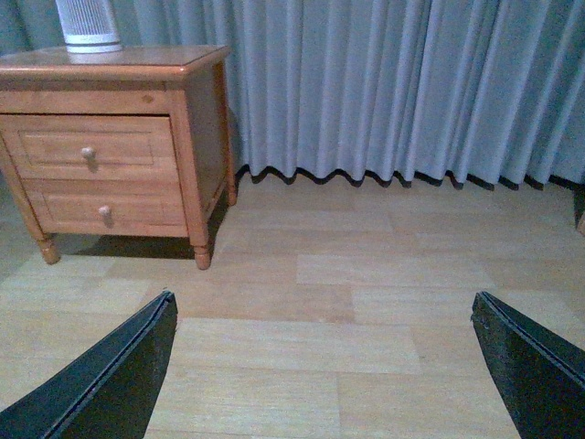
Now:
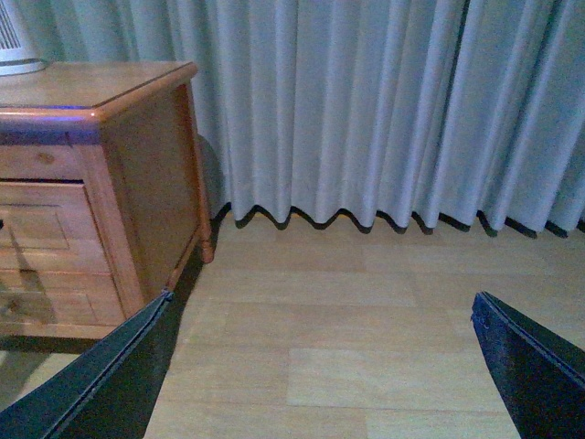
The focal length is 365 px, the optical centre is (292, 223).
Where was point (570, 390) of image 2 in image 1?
on the gripper
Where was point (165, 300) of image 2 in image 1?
on the gripper
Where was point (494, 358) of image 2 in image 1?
on the gripper
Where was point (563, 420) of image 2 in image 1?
on the gripper
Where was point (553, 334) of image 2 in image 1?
on the gripper
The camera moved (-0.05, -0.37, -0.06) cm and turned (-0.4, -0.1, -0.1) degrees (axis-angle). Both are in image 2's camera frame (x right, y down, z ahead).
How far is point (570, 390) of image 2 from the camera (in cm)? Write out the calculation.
Match in image 1: it moves with the camera, so can't triangulate
Estimated depth ≈ 7.0 cm
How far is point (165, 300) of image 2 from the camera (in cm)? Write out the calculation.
Match in image 1: it moves with the camera, so can't triangulate
Estimated depth ≈ 9.4 cm
